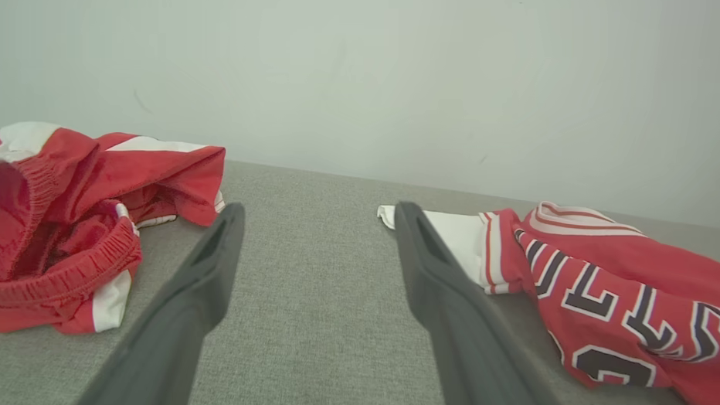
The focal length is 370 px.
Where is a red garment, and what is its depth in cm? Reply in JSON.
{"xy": [31, 216], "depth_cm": 20.8}
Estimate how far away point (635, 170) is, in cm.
61.7
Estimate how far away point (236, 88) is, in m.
0.585
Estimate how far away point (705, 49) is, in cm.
53.1
